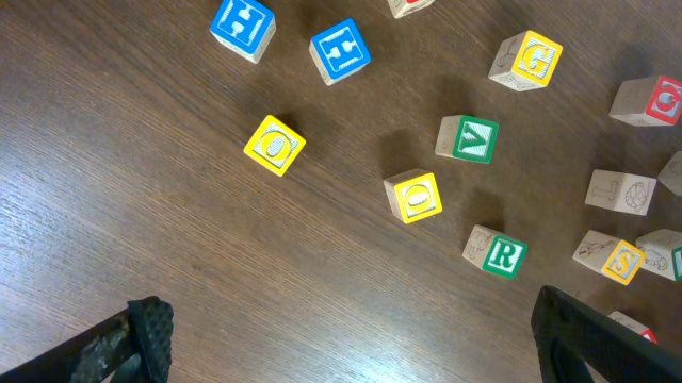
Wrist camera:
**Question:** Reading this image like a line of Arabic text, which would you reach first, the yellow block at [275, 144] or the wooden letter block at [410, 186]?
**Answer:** the wooden letter block

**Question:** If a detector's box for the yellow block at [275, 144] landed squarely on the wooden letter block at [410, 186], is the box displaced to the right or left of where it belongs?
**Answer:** right

